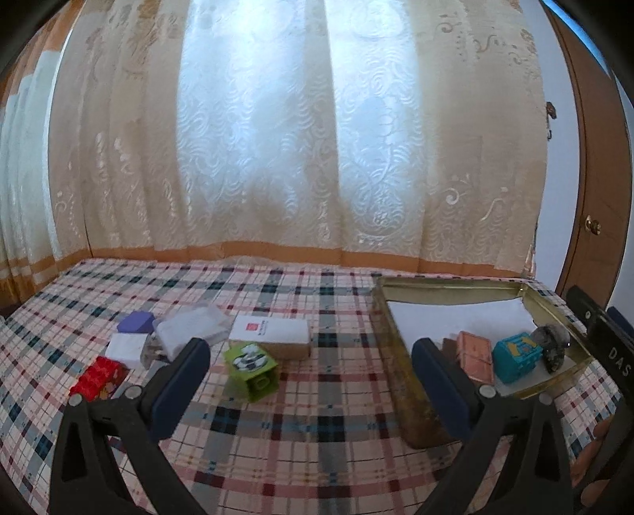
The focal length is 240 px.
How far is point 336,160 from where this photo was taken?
0.343 meters

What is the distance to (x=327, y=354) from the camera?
23.8 centimetres

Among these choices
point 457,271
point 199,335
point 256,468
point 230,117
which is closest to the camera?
point 256,468

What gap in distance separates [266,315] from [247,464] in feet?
0.621

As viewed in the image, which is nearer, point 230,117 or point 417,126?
point 417,126

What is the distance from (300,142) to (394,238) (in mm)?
224

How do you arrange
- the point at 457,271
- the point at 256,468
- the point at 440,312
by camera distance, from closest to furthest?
the point at 256,468 < the point at 440,312 < the point at 457,271

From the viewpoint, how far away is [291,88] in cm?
28.9

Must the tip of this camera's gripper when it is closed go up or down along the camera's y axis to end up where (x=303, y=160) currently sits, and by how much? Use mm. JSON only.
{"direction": "up", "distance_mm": 203}

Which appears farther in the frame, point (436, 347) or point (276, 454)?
point (276, 454)

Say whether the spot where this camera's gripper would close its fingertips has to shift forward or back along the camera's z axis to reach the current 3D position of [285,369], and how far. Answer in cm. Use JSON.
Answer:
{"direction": "forward", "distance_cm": 8.6}

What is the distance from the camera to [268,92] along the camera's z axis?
31.1 centimetres

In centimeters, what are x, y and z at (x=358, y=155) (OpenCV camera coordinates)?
(7.7, -18.2, 34.4)

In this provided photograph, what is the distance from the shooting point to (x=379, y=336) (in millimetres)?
246

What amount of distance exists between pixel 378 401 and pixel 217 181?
0.394 m

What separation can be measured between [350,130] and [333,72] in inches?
4.10

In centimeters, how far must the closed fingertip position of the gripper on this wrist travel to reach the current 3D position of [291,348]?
9.6

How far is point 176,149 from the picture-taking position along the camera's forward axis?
0.320 metres

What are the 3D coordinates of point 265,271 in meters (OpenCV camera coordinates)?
(-0.075, 0.001, 0.406)

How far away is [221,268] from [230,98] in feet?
0.999

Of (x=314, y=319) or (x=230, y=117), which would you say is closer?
(x=314, y=319)

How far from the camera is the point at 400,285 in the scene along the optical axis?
0.292 metres

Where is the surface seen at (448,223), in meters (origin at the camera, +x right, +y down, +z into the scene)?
(0.254, -0.088, 0.385)

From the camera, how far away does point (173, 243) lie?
0.408 m

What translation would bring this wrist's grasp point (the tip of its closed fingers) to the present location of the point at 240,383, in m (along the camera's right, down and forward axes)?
(-0.056, 0.056, 0.045)

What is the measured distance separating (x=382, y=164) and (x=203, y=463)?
1.378 feet

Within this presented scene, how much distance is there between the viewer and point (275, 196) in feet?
1.265
